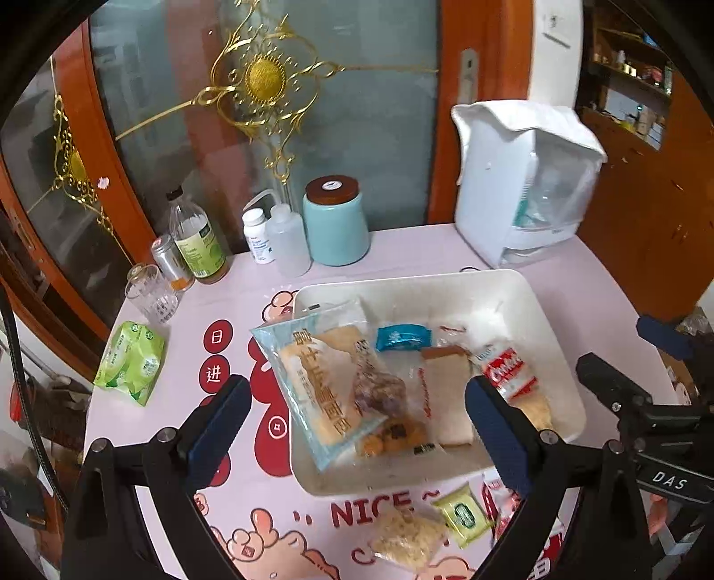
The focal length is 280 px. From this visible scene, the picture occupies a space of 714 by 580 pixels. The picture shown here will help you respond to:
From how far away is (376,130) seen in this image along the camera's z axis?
41.3 centimetres

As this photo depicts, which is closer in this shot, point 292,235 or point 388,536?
point 388,536

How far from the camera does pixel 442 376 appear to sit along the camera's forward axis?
0.300 meters

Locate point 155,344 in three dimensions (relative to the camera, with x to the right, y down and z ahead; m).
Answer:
(-0.320, 0.067, 0.355)

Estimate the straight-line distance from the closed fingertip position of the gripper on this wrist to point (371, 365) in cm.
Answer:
14.8

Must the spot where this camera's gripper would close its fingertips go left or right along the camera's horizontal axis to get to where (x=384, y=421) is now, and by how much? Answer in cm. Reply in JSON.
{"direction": "right", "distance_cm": 3.2}

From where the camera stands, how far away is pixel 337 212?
393 millimetres

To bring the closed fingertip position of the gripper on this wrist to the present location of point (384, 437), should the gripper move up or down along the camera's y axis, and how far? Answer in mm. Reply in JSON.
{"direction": "down", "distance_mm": 103}

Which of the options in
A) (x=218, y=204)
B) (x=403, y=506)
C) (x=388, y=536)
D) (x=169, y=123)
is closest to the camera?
(x=388, y=536)

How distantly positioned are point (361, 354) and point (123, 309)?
1.750ft

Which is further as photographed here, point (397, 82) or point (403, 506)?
point (397, 82)

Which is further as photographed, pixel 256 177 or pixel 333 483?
pixel 256 177

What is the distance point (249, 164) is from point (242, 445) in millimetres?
441

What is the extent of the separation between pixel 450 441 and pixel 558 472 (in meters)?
0.242

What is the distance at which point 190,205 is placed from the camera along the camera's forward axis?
37.7 cm

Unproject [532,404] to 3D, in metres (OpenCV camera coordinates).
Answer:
(0.198, 0.114, 0.245)

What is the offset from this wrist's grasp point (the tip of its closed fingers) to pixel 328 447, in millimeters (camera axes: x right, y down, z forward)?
(-23, 94, 90)

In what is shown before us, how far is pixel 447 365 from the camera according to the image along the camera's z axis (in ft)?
1.003

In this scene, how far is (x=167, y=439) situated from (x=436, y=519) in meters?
0.278

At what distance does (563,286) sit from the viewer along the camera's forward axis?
422 mm

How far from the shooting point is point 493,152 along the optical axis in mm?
318

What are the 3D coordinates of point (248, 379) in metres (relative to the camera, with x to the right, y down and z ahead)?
(-0.144, 0.105, 0.347)

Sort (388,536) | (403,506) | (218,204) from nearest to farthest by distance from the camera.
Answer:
(388,536)
(403,506)
(218,204)

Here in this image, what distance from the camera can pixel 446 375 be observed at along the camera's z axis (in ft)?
0.982

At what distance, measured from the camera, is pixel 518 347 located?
1.102 ft

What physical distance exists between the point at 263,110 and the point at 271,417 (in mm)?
450

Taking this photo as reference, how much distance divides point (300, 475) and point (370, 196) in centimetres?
48.7
